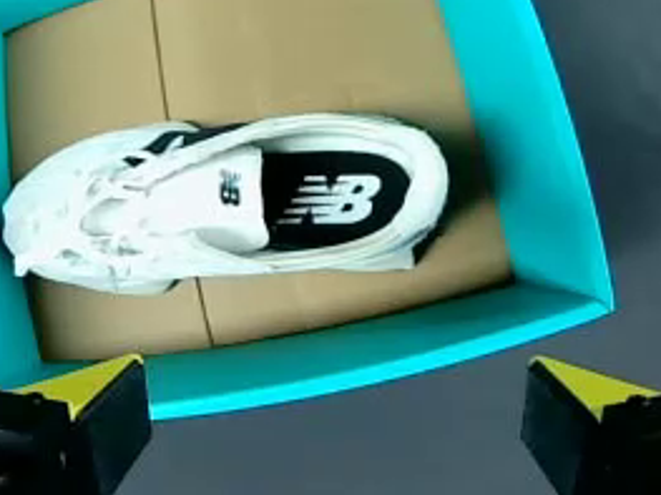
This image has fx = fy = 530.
How broad is the white shoe? A rough figure will do.
Answer: That'd be about 8 cm.
From where this photo was taken, how far away is the white shoe? A rough figure will do.
Answer: Around 27 cm.
What distance is the tongue from the camera at? A rough figure will do.
Answer: I'd say 26 cm.
